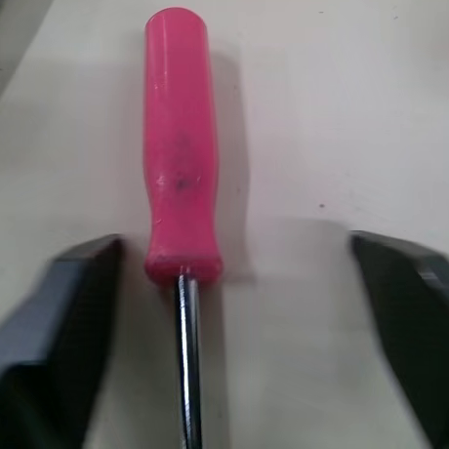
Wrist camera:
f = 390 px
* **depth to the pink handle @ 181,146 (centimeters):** 9.7
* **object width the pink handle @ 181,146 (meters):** 0.019
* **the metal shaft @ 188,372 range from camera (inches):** 3.1
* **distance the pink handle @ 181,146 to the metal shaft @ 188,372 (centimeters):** 5.3
